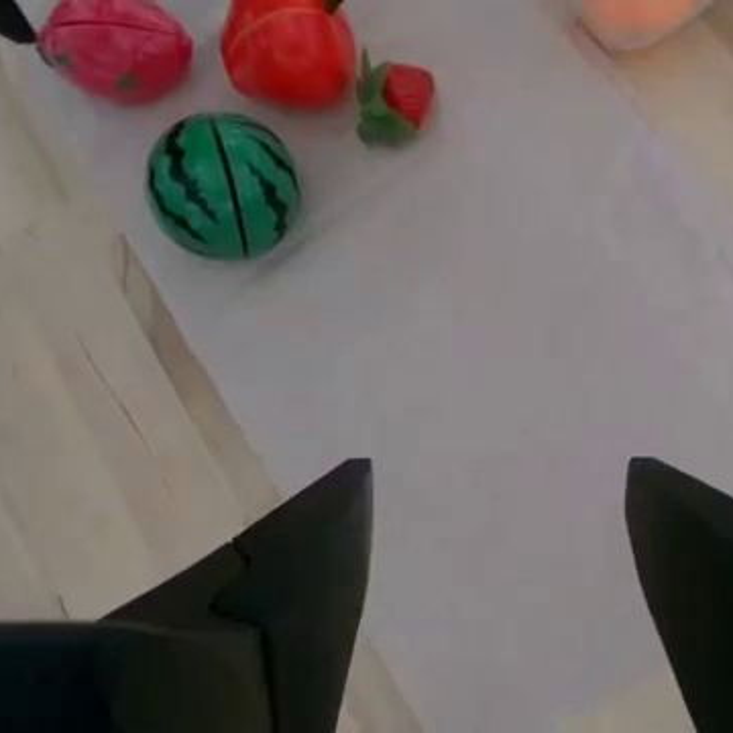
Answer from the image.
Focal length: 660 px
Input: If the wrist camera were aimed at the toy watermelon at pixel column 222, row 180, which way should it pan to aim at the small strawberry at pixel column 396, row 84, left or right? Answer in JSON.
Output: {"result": "right"}
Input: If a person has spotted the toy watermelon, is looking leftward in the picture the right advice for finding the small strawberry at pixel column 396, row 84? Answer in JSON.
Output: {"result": "no"}
